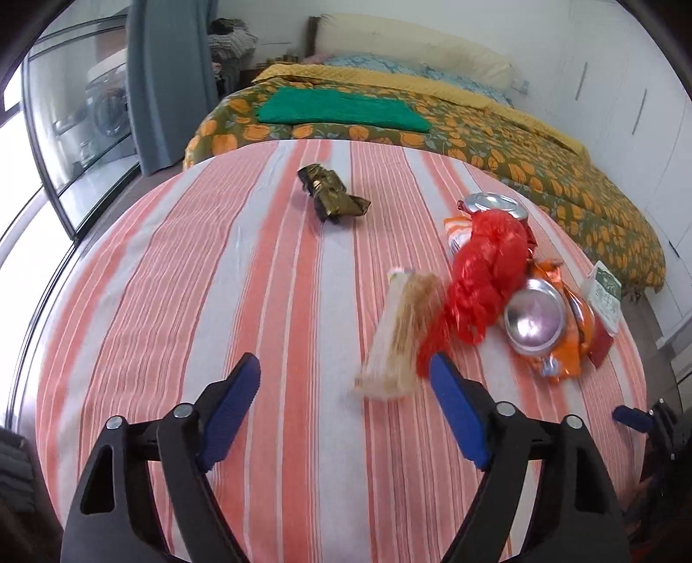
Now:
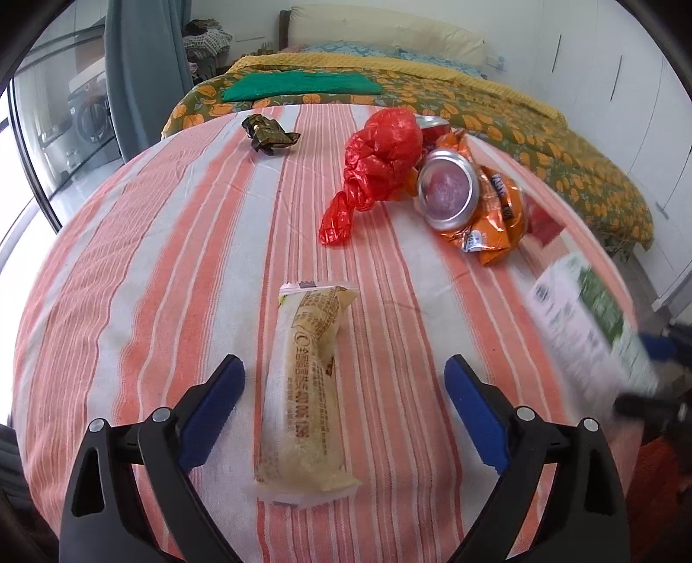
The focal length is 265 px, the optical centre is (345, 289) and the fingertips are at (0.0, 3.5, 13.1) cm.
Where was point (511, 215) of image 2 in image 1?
[583, 341]
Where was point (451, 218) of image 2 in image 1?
[537, 347]
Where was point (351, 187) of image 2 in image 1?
[463, 315]
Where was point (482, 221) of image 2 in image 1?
[560, 349]
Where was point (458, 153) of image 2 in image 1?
[552, 283]
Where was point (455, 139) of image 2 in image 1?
[551, 267]
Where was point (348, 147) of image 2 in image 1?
[464, 267]
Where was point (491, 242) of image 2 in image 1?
[565, 370]
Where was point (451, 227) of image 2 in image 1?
[534, 354]
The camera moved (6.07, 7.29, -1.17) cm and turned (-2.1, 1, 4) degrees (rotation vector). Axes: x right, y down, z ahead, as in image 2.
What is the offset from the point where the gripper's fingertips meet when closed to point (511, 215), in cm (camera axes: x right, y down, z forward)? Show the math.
Match in image 1: (583, 341)
Lens distortion: too large to triangulate
Depth ≈ 14.9 cm
Right of the camera ≈ 11.3 cm
Down from the camera ≈ -5.0 cm
Offset = (right, down, depth) - fingertips = (11.3, -5.0, 14.9) - (0.0, 3.5, 13.1) = (11.3, -8.5, 1.8) cm
If I closed now, would that point be between the fingertips? no
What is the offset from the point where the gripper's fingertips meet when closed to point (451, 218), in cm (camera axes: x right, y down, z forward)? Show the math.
Match in image 1: (537, 347)
Lens distortion: too large to triangulate
Depth ≈ 16.7 cm
Right of the camera ≈ 7.3 cm
Down from the camera ≈ -4.9 cm
Offset = (right, down, depth) - fingertips = (7.3, -4.9, 16.7) - (0.0, 3.5, 13.1) = (7.3, -8.4, 3.6) cm
If I closed now, would that point be between the fingertips? no
